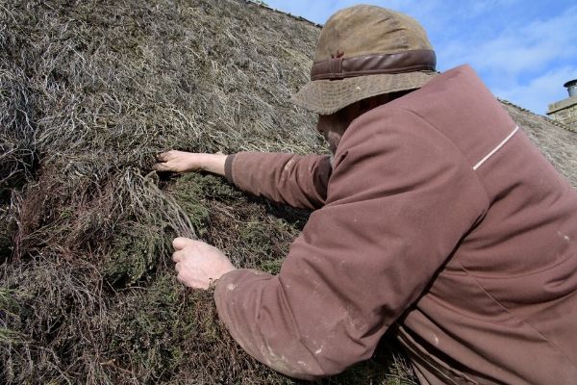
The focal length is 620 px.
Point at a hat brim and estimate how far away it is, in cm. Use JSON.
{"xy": [356, 90], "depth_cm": 108.1}
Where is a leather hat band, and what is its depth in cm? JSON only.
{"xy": [374, 64], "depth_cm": 109.6}
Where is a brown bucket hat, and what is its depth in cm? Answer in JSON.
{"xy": [365, 59], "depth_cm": 109.7}
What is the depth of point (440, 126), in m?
0.968
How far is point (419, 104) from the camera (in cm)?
98.1
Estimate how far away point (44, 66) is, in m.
1.622
